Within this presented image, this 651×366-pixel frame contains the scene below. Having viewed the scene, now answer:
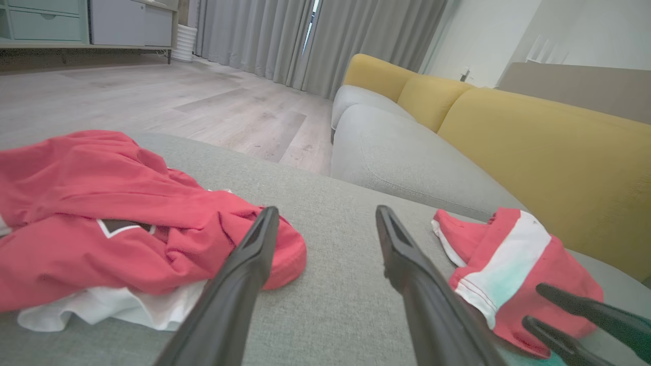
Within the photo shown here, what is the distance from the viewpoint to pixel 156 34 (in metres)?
2.050

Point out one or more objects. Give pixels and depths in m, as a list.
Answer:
- curtains (356,40): 3.134 m

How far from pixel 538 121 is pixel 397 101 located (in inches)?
73.50

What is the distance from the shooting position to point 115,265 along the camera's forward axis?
13.4cm

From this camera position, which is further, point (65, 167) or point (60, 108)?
point (60, 108)

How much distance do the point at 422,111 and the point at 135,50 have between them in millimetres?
2805

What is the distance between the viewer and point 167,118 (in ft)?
4.311

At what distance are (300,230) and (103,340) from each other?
16.7 cm

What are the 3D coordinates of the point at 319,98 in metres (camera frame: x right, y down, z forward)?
(-0.082, -1.240, 3.216)

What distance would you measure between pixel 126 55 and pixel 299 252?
2952mm

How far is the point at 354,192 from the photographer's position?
389mm

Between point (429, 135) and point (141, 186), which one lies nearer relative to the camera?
point (141, 186)

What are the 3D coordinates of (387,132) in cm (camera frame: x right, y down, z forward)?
(22.9, -23.1, 92.5)

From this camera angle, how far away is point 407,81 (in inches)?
98.33

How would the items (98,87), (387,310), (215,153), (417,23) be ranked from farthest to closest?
1. (417,23)
2. (98,87)
3. (215,153)
4. (387,310)

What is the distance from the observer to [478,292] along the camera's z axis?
0.215 meters

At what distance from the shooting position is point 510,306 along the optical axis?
216 mm

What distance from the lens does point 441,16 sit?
2.978 meters
